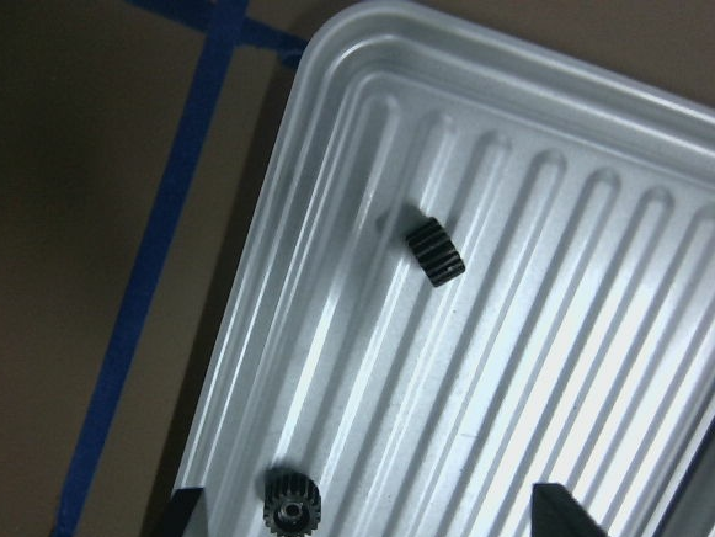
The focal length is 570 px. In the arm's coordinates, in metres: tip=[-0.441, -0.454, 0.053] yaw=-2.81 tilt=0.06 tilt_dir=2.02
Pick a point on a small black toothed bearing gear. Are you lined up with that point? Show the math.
Small black toothed bearing gear: pixel (292, 501)
Going straight down, the gripper lands at: (353, 419)
Gap right in the image ≈ -0.024 m
Gap up in the image ≈ -0.029 m
Image right, in the arm's axes = (cos(yaw), sin(yaw)) = (cos(-2.81), sin(-2.81)) = (-0.946, -0.326)
Image up, in the arm's axes = (-sin(yaw), cos(yaw)) = (0.326, -0.946)
Move = gap right × image right + gap up × image up = -0.024 × (-0.946, -0.326) + (-0.029) × (0.326, -0.946) = (0.013, 0.035) m
New position = tip + move = (-0.441, -0.454) + (0.013, 0.035) = (-0.428, -0.419) m
Distance to move = √(0.013² + 0.035²) = 0.037 m
Lined up (within 0.02 m)? 0.037 ≥ 0.02, so no
